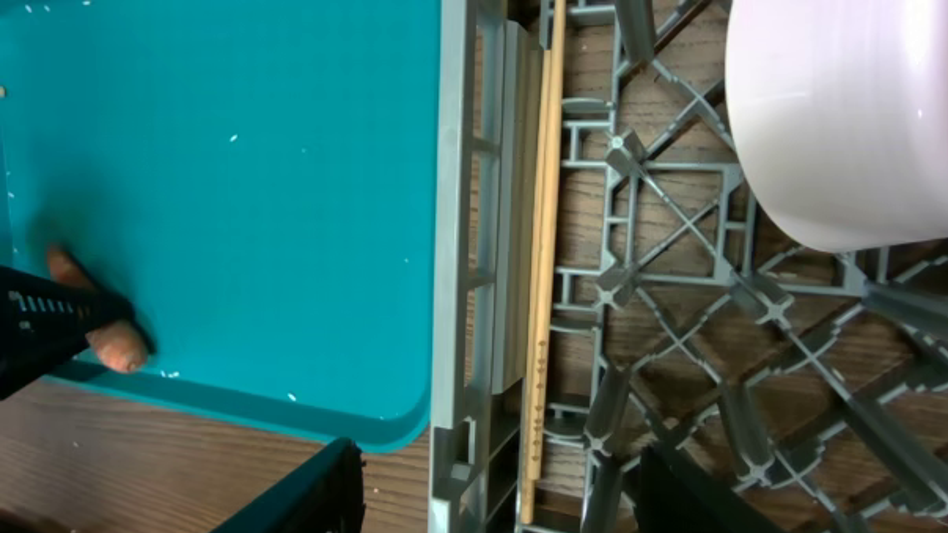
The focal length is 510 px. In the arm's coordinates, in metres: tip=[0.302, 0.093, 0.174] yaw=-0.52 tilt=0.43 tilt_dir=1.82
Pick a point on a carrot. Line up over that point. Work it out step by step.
Carrot: pixel (117, 345)
Going straight down, the gripper lands at: (603, 313)
Error right in the picture ≈ -0.341 m
Error up in the picture ≈ -0.045 m
Picture right, in the arm's axes = (cos(yaw), sin(yaw)) = (cos(-0.52), sin(-0.52)) = (0.868, -0.497)
Picture up, in the arm's axes = (-sin(yaw), cos(yaw)) = (0.497, 0.868)
Move = error right * picture right + error up * picture up = -0.341 * (0.868, -0.497) + (-0.045) * (0.497, 0.868) = (-0.318, 0.130) m
Goal = tip + move = (0.302, 0.093) + (-0.318, 0.130) = (-0.016, 0.223) m
Length of the move = sqrt((-0.318)^2 + 0.130^2) = 0.344 m
Lined up to begin with (within 0.02 m)? 0.344 >= 0.02, so no
